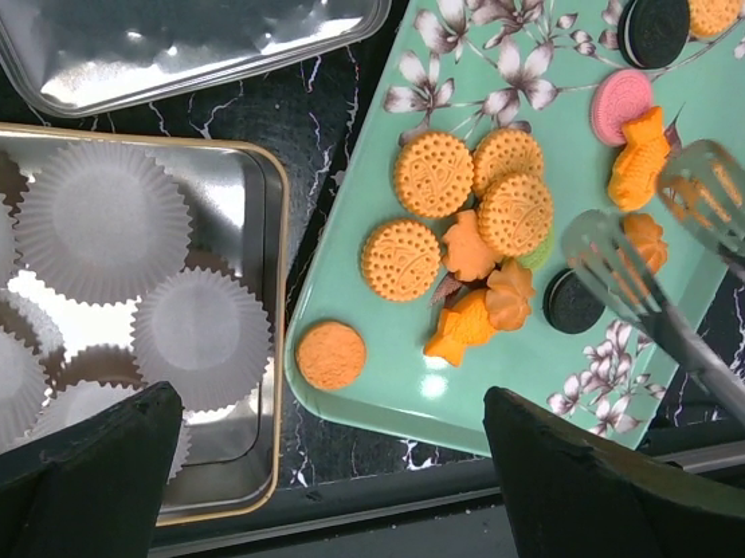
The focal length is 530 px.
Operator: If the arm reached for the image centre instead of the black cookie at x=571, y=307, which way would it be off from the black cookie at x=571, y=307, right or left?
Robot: Left.
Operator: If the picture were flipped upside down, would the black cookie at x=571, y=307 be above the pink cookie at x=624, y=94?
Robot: Yes.
